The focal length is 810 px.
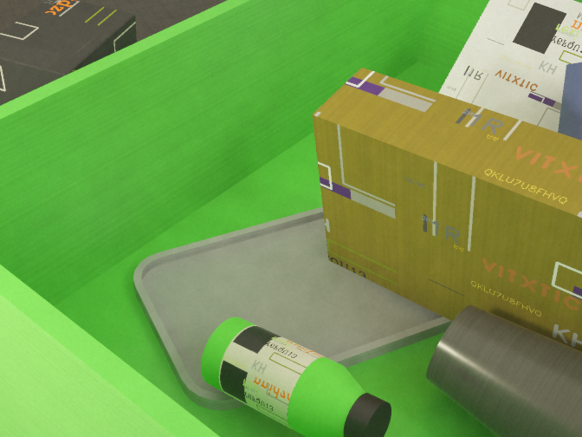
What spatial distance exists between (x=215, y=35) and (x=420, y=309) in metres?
0.248

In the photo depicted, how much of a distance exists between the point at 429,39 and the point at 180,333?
457 mm

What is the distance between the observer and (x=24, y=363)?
376 millimetres

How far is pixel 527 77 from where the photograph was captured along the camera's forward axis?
0.650 meters

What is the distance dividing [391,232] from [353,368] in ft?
0.313

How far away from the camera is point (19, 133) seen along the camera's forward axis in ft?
1.547

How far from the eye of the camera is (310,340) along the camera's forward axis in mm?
563

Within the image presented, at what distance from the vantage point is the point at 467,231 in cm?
50.2

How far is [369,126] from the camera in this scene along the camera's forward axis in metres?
0.509

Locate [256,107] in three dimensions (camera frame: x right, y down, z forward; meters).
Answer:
(-0.028, -0.091, 0.665)

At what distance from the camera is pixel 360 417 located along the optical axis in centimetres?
44.5

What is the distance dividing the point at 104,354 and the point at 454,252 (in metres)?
0.266

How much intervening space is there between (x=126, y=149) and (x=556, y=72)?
1.113 feet

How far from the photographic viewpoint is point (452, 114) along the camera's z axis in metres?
0.508

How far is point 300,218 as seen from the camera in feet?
2.135

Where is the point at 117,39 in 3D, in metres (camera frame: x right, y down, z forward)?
(-0.120, -0.124, 0.555)

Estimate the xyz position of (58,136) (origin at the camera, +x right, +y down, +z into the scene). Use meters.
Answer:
(-0.145, -0.051, 0.498)

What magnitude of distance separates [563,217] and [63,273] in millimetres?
333
